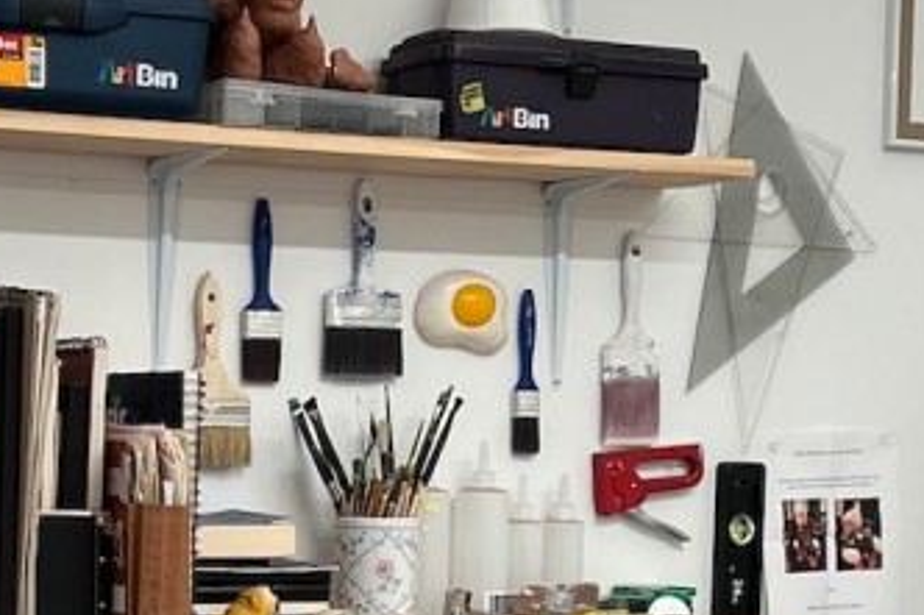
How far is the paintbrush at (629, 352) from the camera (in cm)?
360.5
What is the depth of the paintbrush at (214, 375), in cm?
334.0
